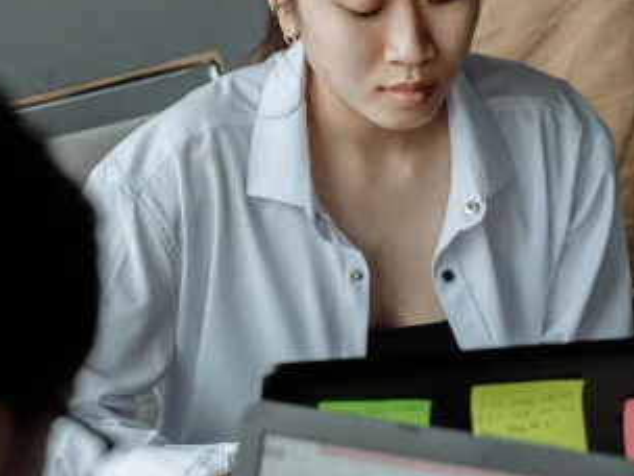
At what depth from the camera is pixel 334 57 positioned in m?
1.67

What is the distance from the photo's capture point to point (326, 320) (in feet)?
5.58

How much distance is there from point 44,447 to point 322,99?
92 centimetres

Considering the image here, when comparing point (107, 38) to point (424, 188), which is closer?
point (424, 188)

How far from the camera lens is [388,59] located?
1.66 meters

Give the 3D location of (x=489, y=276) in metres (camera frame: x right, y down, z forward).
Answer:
(0.16, 0.04, 1.74)

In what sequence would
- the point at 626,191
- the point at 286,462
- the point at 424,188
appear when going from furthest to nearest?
the point at 626,191, the point at 424,188, the point at 286,462

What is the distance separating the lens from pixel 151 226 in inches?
65.4

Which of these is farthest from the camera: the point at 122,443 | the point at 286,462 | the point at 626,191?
the point at 626,191

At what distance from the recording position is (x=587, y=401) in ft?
4.05

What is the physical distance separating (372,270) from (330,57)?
0.21 m

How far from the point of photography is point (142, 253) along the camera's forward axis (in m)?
1.65

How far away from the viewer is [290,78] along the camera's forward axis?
175cm

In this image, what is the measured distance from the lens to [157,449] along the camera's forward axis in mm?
1456

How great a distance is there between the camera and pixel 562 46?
7.20 feet

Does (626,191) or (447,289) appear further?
(626,191)

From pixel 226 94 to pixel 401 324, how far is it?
28cm

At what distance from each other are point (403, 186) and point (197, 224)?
0.21 metres

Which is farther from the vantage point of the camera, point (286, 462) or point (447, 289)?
point (447, 289)

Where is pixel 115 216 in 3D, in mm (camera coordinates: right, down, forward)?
(-184, -20, 1657)

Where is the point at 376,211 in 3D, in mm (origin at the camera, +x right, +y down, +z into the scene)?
(56, -25, 1757)

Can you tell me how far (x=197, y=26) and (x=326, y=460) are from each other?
68.1 inches

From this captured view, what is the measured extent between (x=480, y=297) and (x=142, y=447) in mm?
418
